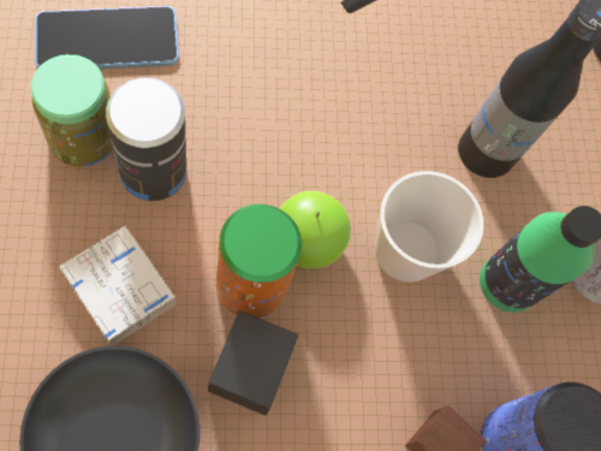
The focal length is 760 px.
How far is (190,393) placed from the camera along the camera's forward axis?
63.8 centimetres

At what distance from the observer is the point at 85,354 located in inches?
25.15

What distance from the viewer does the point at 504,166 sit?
2.487 ft

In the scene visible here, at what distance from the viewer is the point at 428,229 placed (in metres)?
0.745

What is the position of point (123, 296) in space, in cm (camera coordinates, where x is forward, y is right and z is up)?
(66.2, -15.7, -6.3)

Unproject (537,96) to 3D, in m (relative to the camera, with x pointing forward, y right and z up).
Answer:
(0.647, 0.196, 0.107)

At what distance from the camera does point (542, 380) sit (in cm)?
71.2

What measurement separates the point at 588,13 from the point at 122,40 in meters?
0.446

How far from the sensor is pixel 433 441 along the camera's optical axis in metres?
0.637

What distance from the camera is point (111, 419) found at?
645mm

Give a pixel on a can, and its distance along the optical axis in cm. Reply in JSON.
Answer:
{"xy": [148, 137], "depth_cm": 61.6}

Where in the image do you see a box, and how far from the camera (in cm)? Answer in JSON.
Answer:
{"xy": [253, 362], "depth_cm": 63.3}

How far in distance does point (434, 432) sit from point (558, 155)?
329mm

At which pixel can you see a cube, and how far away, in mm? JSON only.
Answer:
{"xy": [445, 443], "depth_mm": 638}

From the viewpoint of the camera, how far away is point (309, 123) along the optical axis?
30.67 inches

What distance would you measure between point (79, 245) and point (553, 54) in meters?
0.443
